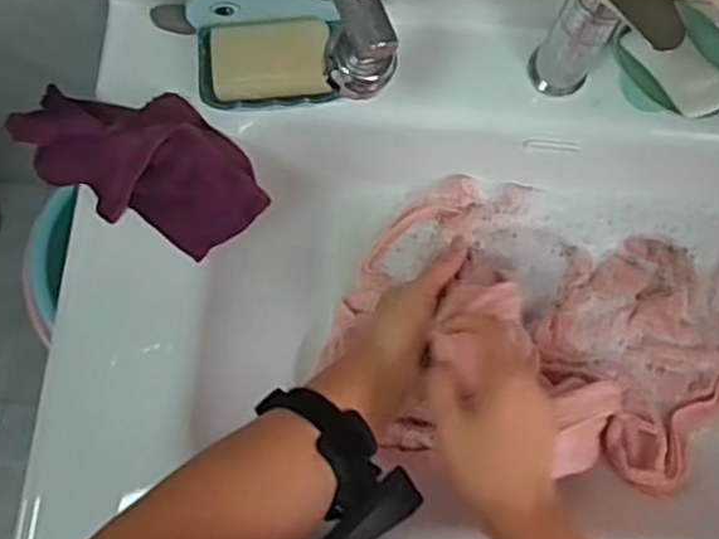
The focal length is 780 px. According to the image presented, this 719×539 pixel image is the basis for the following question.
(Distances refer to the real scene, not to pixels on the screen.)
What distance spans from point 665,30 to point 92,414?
0.502 m

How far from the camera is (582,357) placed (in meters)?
0.731

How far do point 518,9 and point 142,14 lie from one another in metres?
0.323

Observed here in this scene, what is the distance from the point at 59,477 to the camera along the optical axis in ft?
2.037

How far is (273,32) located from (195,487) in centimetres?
36.2

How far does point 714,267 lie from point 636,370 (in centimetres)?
12.9

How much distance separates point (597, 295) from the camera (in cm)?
74.6

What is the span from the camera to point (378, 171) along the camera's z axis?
0.747 m

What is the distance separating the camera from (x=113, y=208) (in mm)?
637

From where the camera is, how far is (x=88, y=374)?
0.635 meters

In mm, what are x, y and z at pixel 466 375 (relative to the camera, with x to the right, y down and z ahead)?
(69, 64, 495)

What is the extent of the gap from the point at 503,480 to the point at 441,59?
0.375 metres

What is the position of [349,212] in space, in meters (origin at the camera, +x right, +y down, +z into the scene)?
(-0.008, -0.059, 0.761)

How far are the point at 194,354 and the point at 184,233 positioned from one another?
101 mm

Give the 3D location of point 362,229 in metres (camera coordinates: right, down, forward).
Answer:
(0.005, -0.043, 0.776)

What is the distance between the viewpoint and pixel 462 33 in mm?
663

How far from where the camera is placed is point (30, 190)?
4.511 ft

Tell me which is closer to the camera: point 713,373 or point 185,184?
point 185,184

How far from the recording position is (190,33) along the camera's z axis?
0.662 meters

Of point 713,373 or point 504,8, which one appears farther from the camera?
point 713,373
